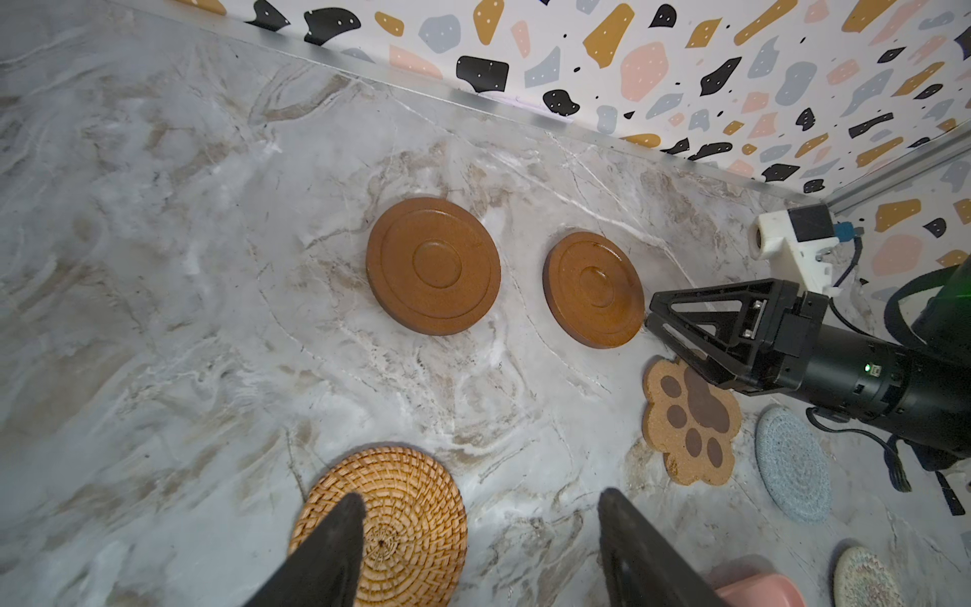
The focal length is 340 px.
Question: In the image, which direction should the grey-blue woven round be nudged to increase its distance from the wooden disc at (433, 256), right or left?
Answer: right

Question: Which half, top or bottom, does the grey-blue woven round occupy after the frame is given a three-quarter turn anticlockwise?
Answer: bottom

